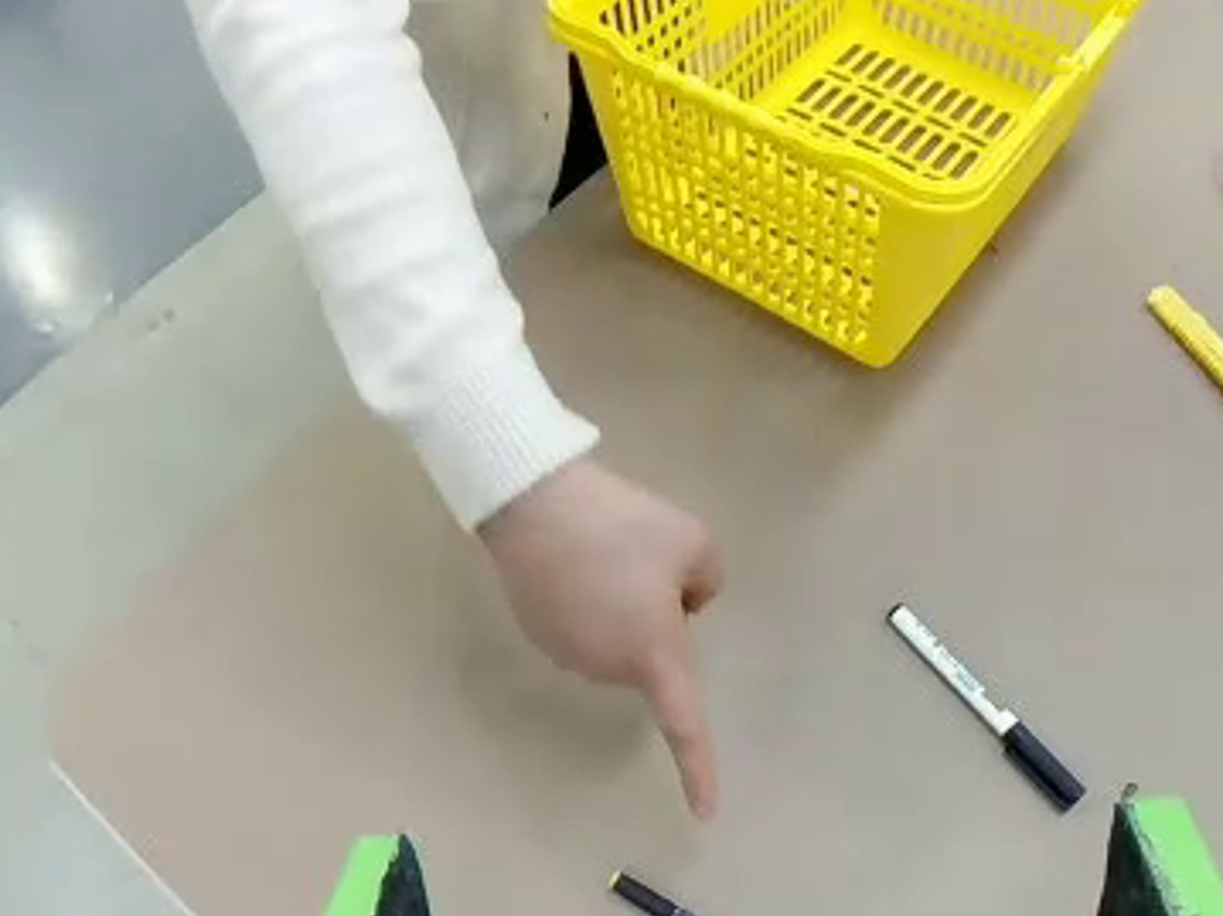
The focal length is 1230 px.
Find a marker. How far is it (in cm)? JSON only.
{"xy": [1020, 744], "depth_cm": 59.6}
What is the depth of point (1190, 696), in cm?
61.9
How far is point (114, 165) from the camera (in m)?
2.070
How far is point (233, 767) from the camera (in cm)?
58.0
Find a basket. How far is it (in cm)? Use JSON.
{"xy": [839, 45], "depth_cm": 87.6}
